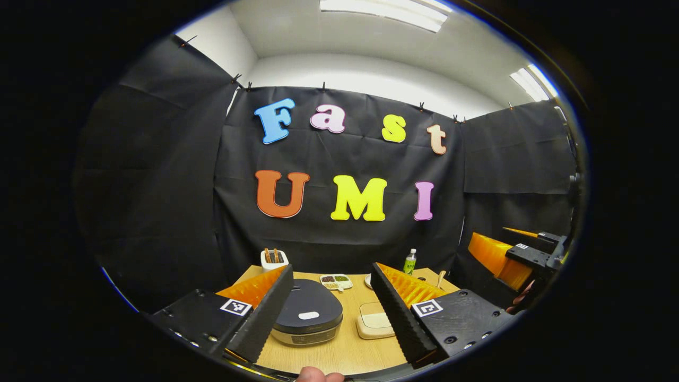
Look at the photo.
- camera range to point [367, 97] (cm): 98.3
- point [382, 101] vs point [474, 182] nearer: point [474, 182]
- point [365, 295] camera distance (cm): 60.6
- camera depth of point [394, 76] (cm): 107.0
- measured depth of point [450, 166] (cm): 96.5
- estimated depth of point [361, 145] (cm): 98.7
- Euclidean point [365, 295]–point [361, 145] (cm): 91.7
